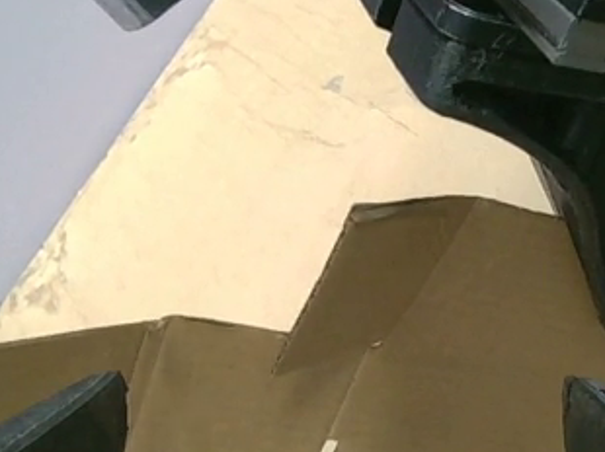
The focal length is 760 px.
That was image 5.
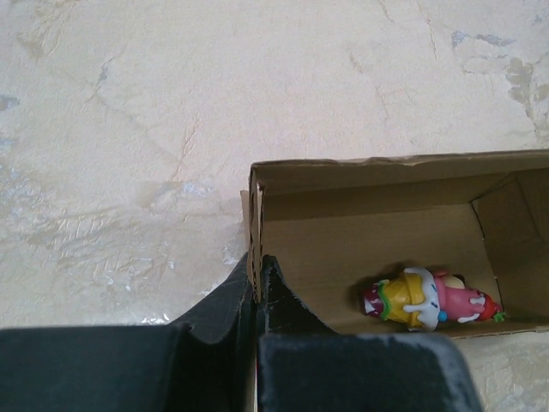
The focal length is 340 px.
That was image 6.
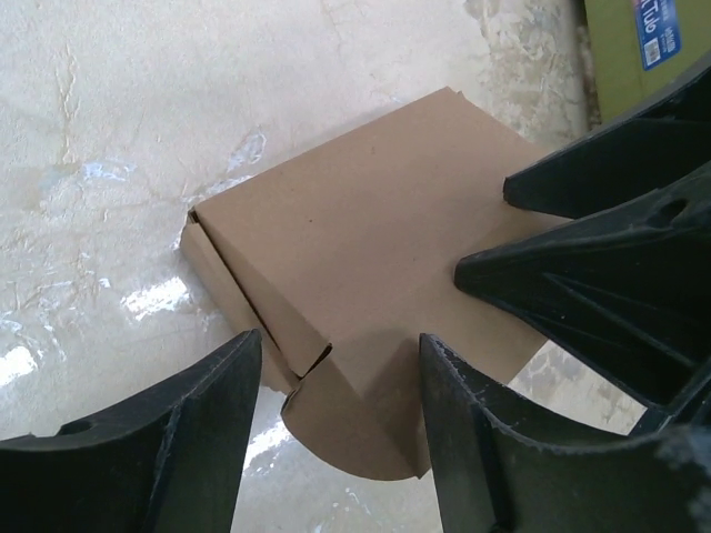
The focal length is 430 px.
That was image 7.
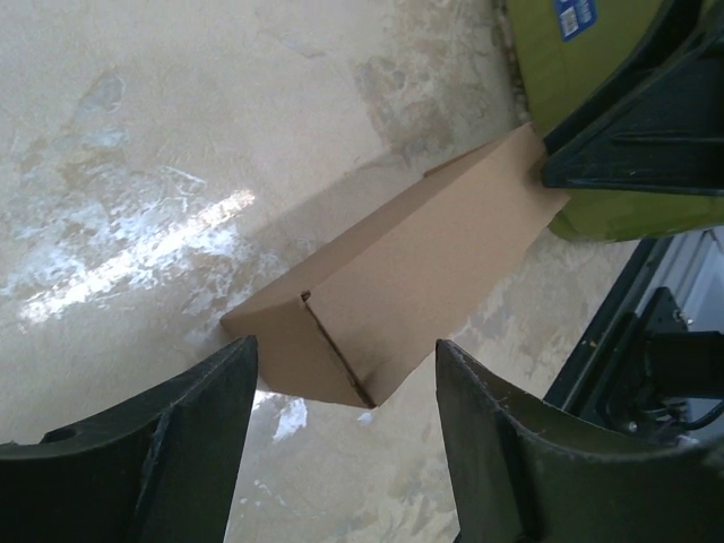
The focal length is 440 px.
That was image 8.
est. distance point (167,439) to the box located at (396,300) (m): 0.10
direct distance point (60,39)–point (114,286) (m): 0.12
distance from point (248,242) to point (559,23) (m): 0.29
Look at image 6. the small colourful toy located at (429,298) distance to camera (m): 0.19
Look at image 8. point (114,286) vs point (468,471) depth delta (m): 0.10
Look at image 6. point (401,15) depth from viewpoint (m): 0.34
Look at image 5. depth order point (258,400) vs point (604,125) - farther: point (258,400)
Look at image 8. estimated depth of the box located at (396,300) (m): 0.17
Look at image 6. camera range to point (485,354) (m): 0.22
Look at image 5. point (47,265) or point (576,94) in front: point (576,94)
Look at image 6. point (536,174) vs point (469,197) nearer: point (536,174)
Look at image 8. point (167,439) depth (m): 0.08
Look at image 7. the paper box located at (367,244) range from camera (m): 0.18
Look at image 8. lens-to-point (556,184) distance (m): 0.23
